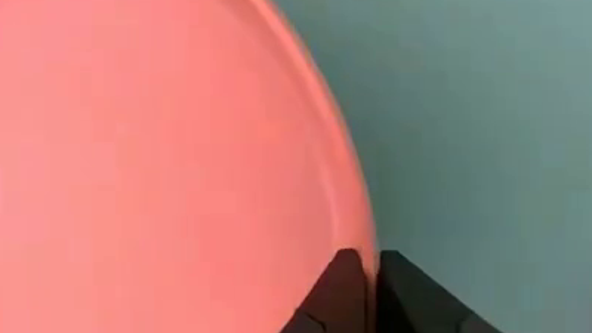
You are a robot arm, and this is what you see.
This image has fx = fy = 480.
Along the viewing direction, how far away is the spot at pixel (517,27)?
12.5 cm.
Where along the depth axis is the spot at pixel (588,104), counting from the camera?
12.3 cm.
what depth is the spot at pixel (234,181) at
12.2 cm.
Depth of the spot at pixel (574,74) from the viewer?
12.3 cm.
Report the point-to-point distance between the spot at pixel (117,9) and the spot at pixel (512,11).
10.1 cm.
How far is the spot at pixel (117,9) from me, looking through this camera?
12.6 cm.
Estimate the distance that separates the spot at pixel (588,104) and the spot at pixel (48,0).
14.5 cm.
